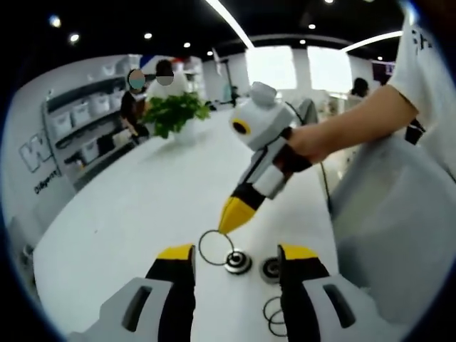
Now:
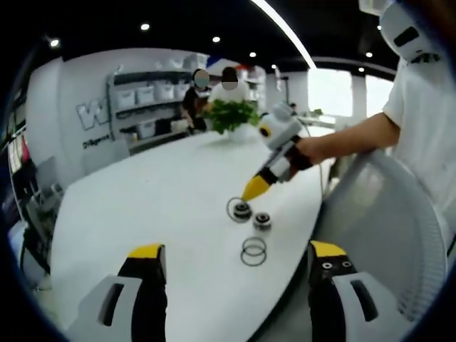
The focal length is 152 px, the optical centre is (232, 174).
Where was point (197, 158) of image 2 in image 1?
[144, 179]
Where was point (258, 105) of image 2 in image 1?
[199, 95]
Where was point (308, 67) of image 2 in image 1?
[246, 47]
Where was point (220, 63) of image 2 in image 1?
[154, 60]
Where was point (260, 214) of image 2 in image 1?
[267, 263]
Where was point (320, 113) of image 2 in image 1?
hidden
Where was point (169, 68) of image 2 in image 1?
[102, 77]
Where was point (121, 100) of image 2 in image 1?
[58, 128]
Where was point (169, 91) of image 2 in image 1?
[105, 103]
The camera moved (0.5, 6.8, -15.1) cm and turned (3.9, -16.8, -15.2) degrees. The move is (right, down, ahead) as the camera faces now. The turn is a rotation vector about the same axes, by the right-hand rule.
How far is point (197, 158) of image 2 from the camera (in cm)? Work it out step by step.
Match in image 1: (144, 179)
Lens distortion: too large to triangulate
Depth by eye: about 74.0 cm
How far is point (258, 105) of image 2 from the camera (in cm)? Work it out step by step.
Match in image 1: (199, 95)
Lens distortion: too large to triangulate
Depth by eye: about 431.5 cm
